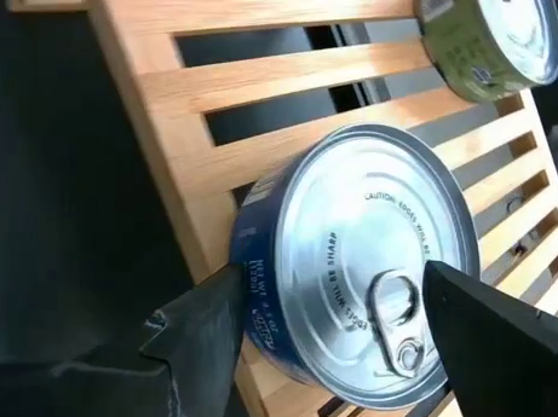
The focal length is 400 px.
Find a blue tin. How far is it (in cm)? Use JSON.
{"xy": [352, 261], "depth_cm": 12.0}
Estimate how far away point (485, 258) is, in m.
0.210
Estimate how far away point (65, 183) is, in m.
0.253
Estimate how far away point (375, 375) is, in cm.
11.6
